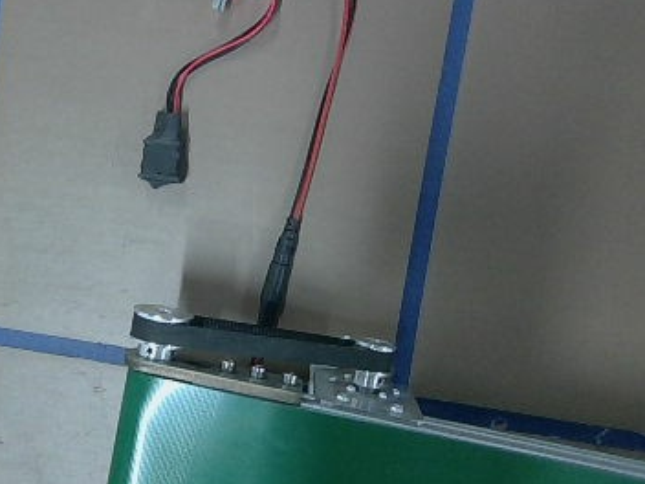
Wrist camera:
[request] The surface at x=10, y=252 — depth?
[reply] I'd say 44.1 cm.
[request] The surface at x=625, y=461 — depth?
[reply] I'd say 39.8 cm.
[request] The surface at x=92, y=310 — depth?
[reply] I'd say 44.4 cm.
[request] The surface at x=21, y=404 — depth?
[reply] I'd say 44.8 cm.
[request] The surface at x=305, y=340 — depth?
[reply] I'd say 40.0 cm.
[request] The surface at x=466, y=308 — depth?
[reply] I'd say 44.7 cm.
